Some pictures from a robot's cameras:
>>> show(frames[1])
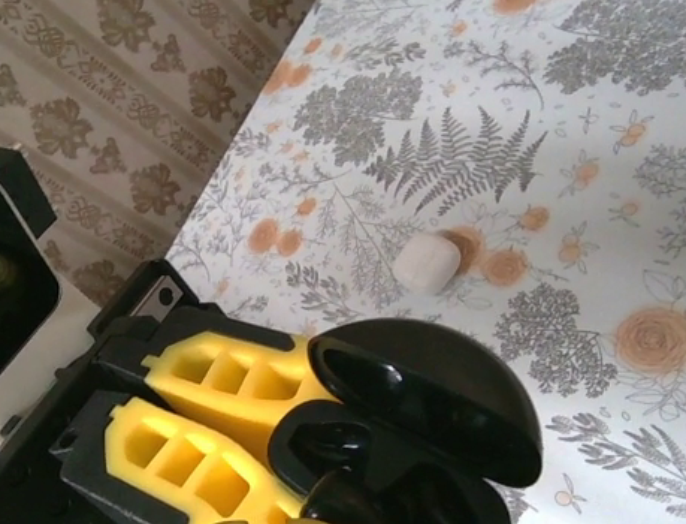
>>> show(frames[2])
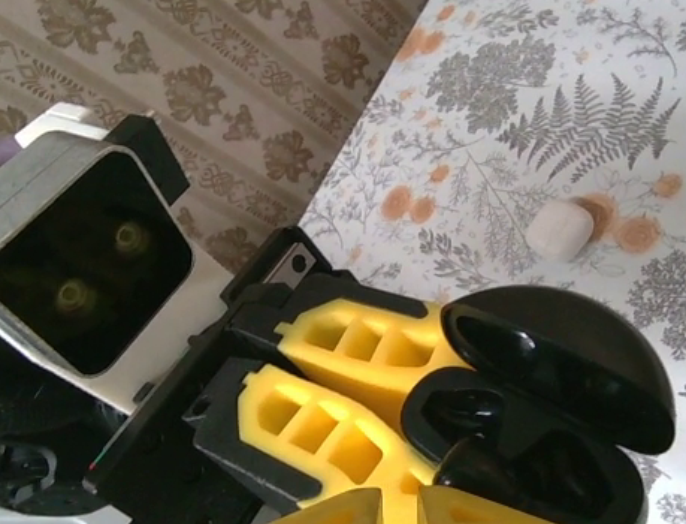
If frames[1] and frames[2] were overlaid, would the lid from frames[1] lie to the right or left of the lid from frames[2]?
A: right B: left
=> B
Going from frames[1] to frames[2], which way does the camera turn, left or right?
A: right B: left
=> B
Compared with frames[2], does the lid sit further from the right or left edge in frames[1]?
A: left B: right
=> B
